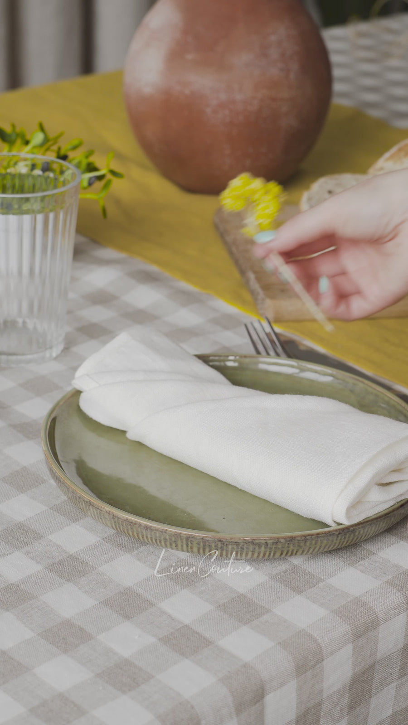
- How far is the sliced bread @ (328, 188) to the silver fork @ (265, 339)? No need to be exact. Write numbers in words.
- Two hundred ninety-nine millimetres.
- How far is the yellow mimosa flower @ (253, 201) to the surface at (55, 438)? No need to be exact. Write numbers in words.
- One hundred ninety-two millimetres.
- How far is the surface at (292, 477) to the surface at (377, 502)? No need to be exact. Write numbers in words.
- Forty-eight millimetres.
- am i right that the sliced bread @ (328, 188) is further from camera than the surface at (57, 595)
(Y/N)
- Y.
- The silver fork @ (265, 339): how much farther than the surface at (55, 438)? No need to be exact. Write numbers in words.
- One hundred forty-five millimetres.
